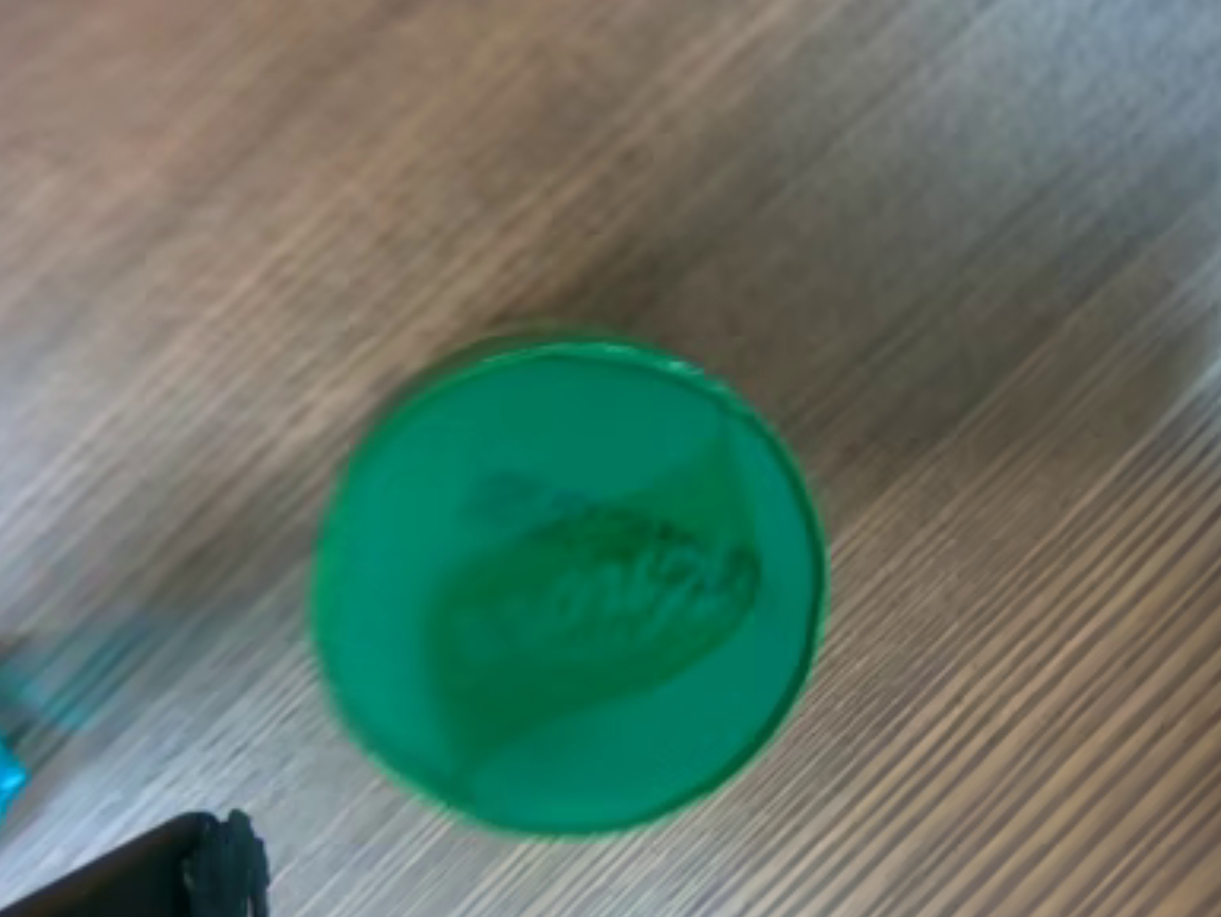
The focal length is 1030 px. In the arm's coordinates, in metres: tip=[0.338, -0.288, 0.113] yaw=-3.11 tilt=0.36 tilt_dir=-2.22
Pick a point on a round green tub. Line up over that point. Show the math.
Round green tub: at (572, 579)
Going straight down, the gripper lands at: (671, 696)
Gap right in the picture ≈ -0.012 m
Gap up in the picture ≈ 0.016 m
Picture right, in the arm's axes = (cos(yaw), sin(yaw)) = (cos(-3.11), sin(-3.11)) = (-1.000, -0.032)
Picture up, in the arm's axes = (-sin(yaw), cos(yaw)) = (0.032, -1.000)
Move = gap right × picture right + gap up × picture up = -0.012 × (-1.000, -0.032) + 0.016 × (0.032, -1.000) = (0.013, -0.016) m
Goal = tip + move = (0.338, -0.288) + (0.013, -0.016) = (0.351, -0.304) m
Distance to move = √(0.013² + (-0.016)²) = 0.021 m
Already lined up (within 0.02 m)? 0.021 ≥ 0.02, so no
